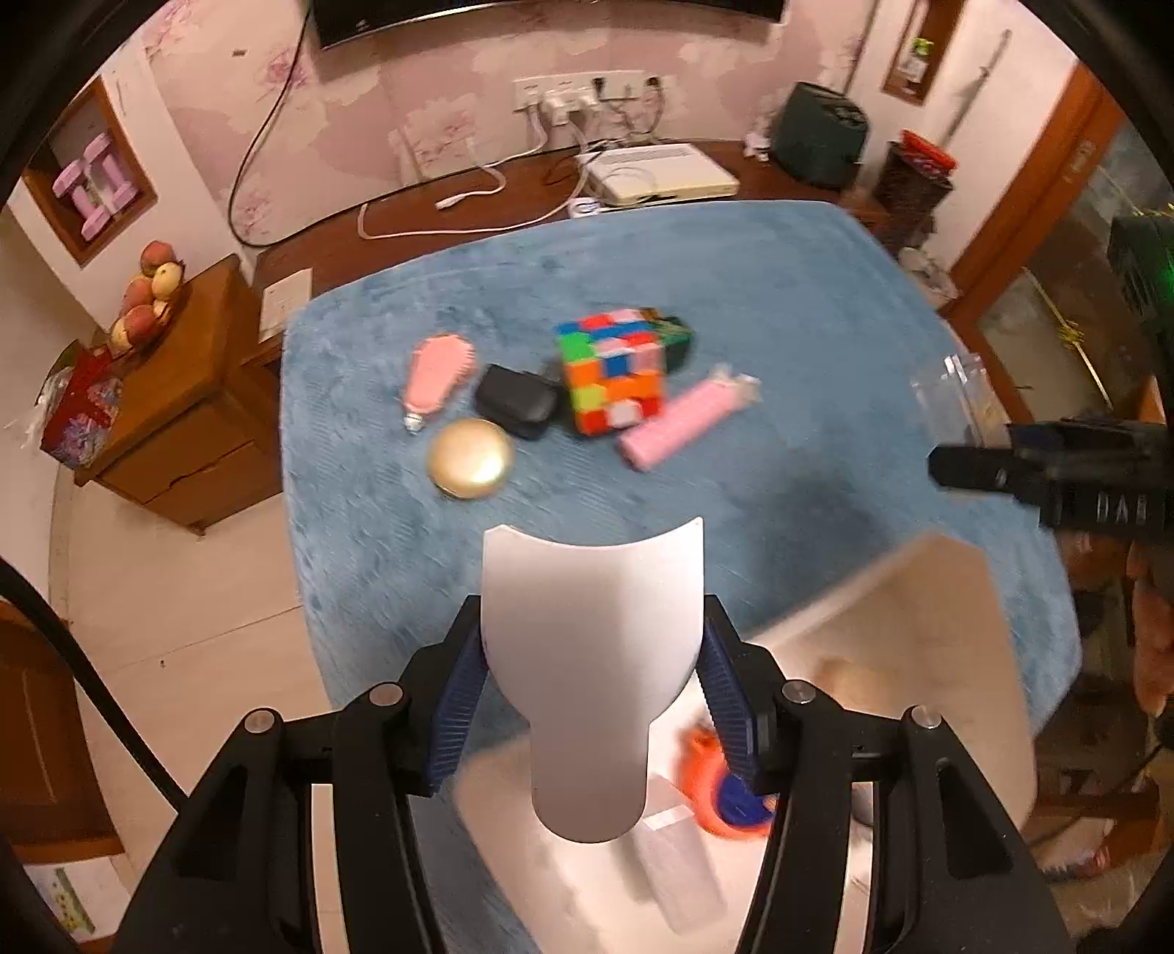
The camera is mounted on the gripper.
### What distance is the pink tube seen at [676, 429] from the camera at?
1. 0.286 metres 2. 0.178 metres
1. 0.286 metres

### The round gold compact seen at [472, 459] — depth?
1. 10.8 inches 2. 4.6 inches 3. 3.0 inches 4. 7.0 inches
1. 10.8 inches

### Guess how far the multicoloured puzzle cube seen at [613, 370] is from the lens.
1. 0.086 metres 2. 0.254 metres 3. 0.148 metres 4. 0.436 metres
2. 0.254 metres

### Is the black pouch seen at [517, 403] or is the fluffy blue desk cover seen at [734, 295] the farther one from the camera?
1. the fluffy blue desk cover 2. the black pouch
1. the fluffy blue desk cover

